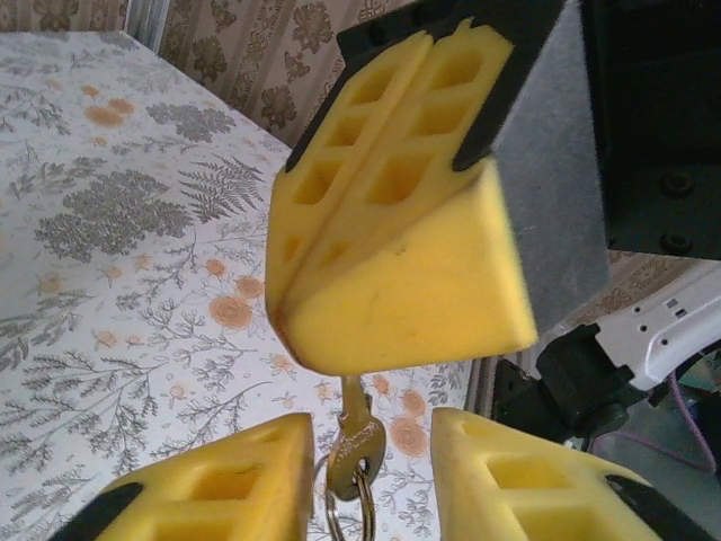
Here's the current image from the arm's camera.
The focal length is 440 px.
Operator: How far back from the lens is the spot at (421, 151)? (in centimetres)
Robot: approx. 6.8 cm
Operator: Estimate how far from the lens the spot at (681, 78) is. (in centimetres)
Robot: approx. 8.4 cm
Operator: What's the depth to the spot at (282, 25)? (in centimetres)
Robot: approx. 66.6 cm
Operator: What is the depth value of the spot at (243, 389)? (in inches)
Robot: approx. 14.2 in
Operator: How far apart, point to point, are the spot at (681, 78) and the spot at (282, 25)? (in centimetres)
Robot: approx. 69.9 cm
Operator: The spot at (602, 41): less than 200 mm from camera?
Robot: yes
